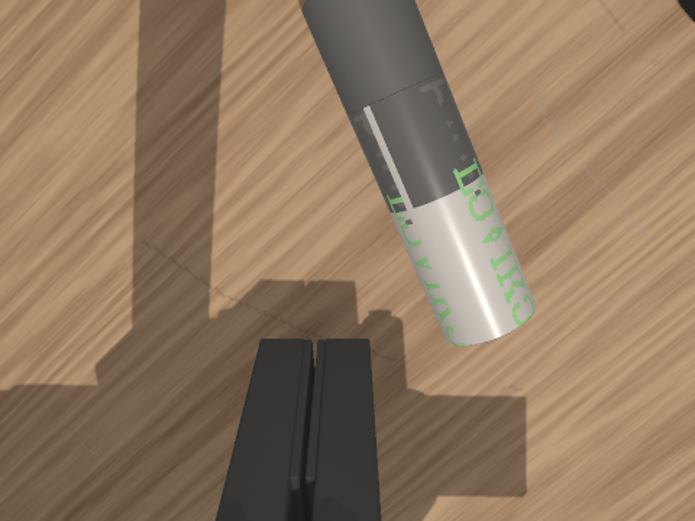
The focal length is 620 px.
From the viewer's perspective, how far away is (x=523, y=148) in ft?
0.39

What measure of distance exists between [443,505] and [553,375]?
0.126 ft

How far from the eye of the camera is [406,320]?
128mm

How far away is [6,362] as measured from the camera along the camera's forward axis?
5.33 inches

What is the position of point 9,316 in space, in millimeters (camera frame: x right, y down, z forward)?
(-69, 11, 133)

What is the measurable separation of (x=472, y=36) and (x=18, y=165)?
0.297 ft

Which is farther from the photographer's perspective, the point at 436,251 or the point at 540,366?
the point at 540,366

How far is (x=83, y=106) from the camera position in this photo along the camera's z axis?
0.12 meters

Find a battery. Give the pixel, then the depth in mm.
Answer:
(423, 164), 102 mm

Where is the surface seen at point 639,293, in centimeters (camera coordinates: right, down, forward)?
(5.9, 0.7, 12.3)

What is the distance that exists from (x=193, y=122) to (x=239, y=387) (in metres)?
0.06

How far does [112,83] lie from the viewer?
0.12m

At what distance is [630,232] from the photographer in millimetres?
120

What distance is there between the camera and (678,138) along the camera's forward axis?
116 millimetres

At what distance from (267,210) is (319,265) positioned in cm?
1.5

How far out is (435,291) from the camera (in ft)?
0.36
